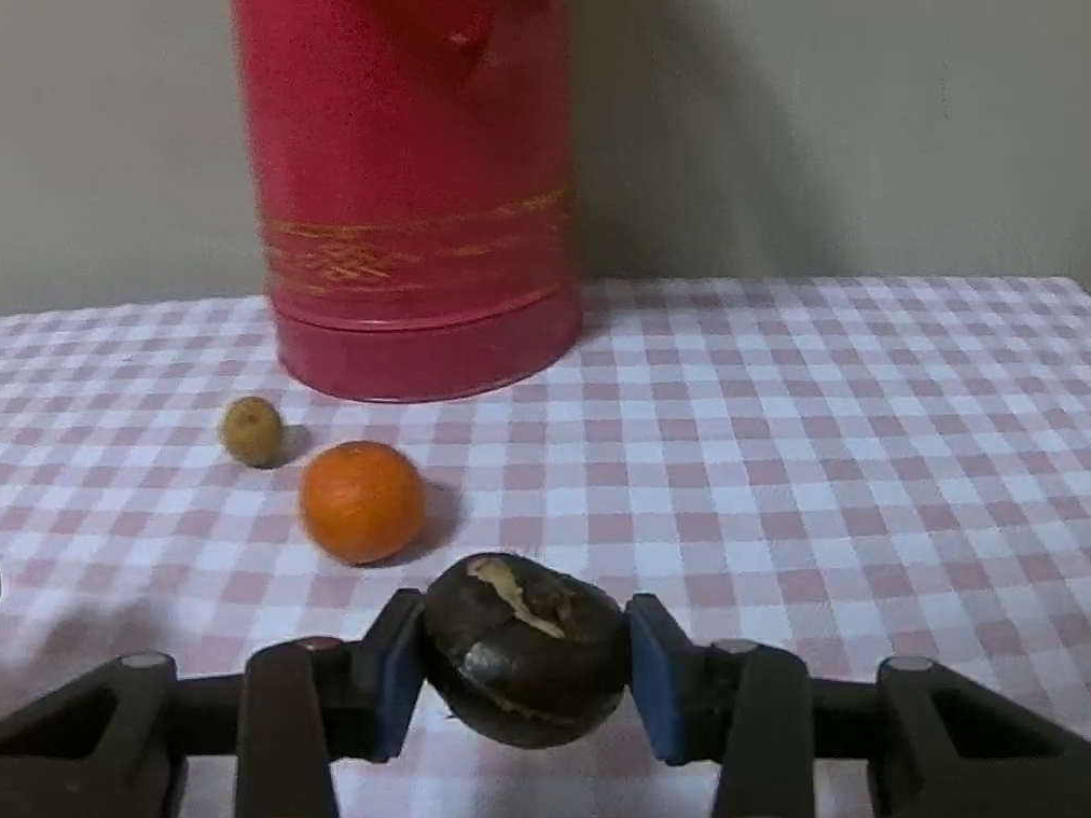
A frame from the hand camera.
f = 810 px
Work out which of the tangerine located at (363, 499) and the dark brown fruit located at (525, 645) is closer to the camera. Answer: The dark brown fruit
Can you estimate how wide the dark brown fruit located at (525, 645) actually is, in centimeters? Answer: Roughly 3.5cm
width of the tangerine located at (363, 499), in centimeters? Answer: Roughly 4.0cm
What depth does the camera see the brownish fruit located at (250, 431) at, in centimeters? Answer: Roughly 29.4cm
